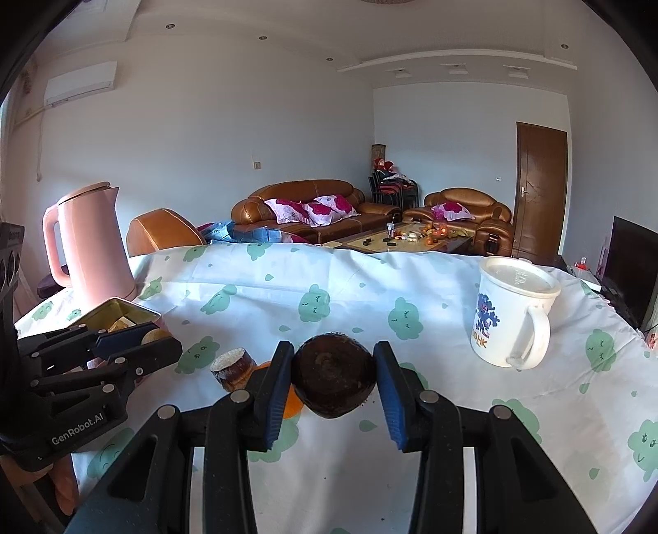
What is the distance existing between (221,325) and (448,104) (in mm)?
4533

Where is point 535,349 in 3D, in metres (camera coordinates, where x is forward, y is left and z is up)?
(0.159, -0.175, -0.057)

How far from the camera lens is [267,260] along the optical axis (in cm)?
38.6

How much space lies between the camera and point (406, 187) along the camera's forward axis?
12.074 ft

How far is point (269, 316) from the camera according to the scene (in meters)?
0.314

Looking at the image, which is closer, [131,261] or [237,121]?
[131,261]

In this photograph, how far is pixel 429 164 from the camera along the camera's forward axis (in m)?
3.647

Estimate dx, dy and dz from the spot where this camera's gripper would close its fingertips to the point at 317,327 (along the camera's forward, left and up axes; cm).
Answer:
(16.6, 1.8, -1.7)

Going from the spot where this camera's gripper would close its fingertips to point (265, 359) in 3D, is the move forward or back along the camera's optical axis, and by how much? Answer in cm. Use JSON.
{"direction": "forward", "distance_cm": 11.6}

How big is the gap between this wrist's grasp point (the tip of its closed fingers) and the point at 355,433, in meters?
0.087

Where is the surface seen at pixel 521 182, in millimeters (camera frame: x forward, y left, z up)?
(2800, -2862, 1523)

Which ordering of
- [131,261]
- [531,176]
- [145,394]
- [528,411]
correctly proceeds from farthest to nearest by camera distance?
[531,176] > [131,261] > [145,394] > [528,411]

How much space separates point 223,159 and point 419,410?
291.9 centimetres

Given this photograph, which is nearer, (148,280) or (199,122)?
(148,280)

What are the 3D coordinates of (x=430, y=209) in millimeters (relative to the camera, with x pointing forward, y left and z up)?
(3190, -1358, 1017)

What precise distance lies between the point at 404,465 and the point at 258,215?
2.541 meters

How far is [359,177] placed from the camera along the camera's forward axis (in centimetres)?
403.9

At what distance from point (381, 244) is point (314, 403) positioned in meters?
1.688

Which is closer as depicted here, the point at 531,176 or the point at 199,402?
the point at 199,402

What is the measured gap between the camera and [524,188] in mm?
2792

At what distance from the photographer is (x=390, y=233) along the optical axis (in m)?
1.863

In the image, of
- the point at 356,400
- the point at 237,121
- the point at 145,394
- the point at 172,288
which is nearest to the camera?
the point at 356,400

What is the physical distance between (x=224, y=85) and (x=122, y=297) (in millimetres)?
2900

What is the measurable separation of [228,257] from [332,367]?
35.0 centimetres

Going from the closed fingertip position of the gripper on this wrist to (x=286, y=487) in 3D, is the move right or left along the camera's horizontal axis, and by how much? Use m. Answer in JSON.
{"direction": "left", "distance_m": 0.031}

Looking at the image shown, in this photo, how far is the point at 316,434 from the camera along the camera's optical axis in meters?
0.166

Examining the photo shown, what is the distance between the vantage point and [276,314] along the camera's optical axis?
12.59 inches
